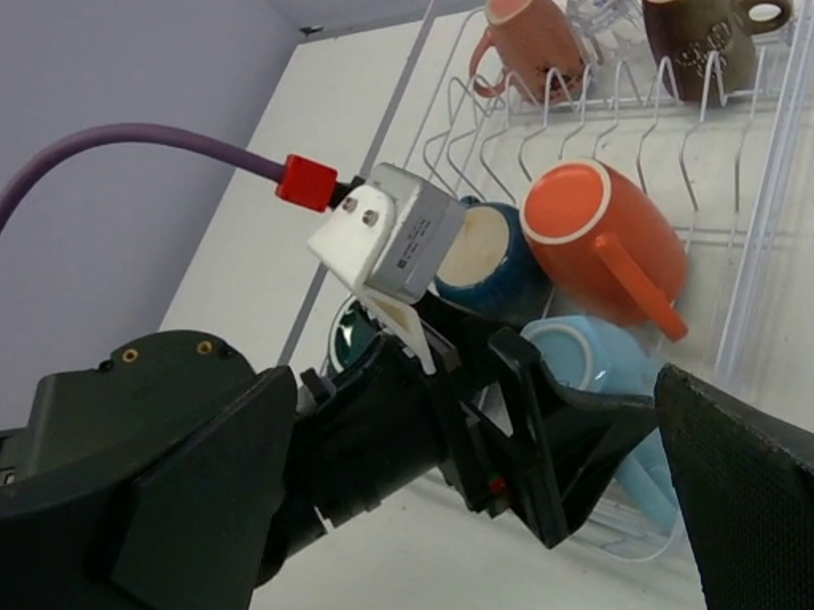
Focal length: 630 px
The light blue cup near [594, 355] is the target; the vertical direction the orange cup near [601, 239] needs to travel in the image is down.
To reach the horizontal middle of the picture, the orange cup near [601, 239] must slide left.
